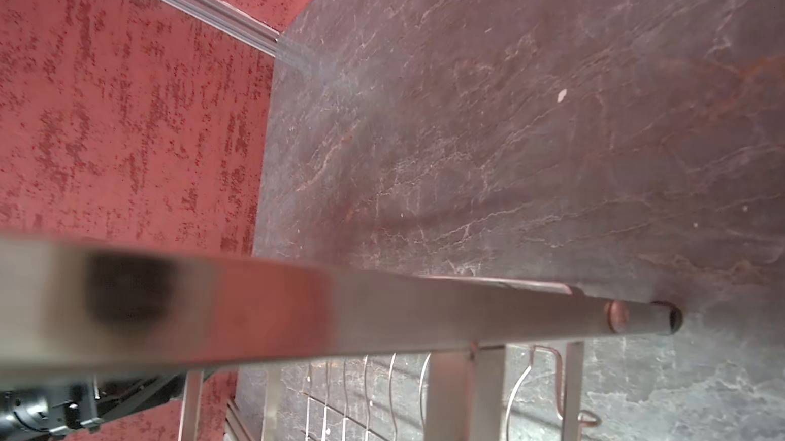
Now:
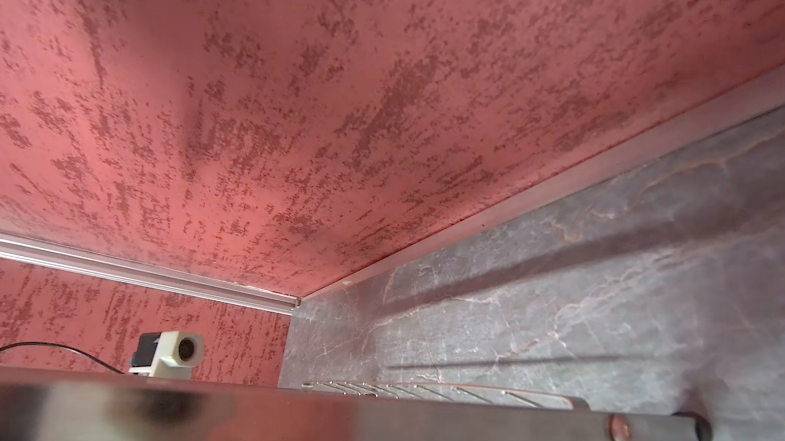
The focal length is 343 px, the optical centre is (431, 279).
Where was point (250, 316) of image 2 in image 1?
[228, 44]
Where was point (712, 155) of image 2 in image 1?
out of view
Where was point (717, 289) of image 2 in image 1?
out of view
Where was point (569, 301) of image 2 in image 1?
out of view
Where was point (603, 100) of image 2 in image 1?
out of view
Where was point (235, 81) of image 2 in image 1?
out of view
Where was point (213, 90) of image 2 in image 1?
out of view
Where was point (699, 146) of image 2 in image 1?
out of view
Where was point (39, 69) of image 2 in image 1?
out of view
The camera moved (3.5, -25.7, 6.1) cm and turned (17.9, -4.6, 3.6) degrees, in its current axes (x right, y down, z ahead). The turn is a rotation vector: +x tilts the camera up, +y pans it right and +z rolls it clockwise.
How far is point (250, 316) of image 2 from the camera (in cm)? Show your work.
Match in image 1: (228, 44)
Lens distortion: small, but non-square pixels can throw off triangulation
Depth: about 77.0 cm
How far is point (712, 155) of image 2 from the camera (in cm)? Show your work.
Match in image 1: out of view, so can't triangulate
Depth: about 17.4 cm
